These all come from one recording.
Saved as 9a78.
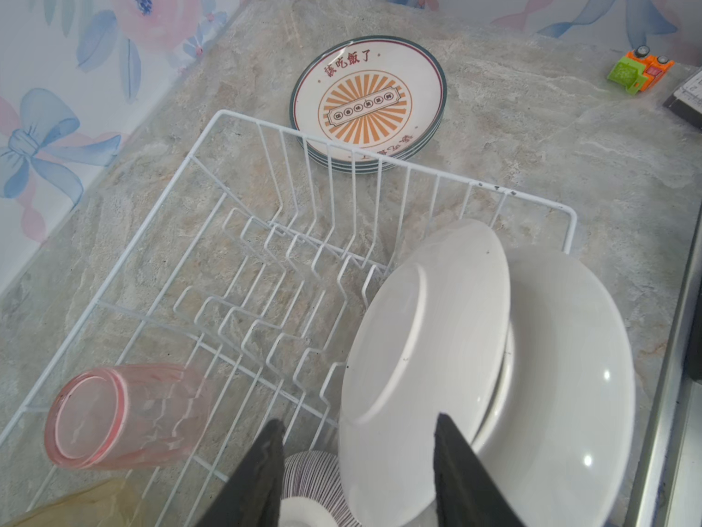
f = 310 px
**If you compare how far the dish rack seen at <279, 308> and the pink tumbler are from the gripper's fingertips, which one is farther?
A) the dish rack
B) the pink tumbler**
A

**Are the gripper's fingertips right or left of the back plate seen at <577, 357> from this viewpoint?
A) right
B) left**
B

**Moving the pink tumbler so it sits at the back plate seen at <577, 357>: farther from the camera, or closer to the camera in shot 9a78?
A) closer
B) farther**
A

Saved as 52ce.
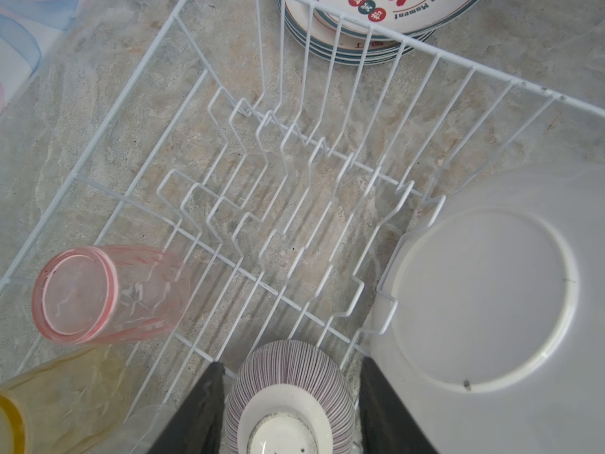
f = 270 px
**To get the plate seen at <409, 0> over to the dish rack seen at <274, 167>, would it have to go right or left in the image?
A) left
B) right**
A

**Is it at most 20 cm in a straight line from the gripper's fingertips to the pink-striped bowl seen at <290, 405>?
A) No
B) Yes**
B

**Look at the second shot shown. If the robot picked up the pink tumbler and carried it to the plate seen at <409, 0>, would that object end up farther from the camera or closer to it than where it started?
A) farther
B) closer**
A

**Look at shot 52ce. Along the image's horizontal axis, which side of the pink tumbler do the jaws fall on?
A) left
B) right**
B

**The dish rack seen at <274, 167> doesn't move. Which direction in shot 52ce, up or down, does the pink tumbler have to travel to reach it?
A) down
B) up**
B

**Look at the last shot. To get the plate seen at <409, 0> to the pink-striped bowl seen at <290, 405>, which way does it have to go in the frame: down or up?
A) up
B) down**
B

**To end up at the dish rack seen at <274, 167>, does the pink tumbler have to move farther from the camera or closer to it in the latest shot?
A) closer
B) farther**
B

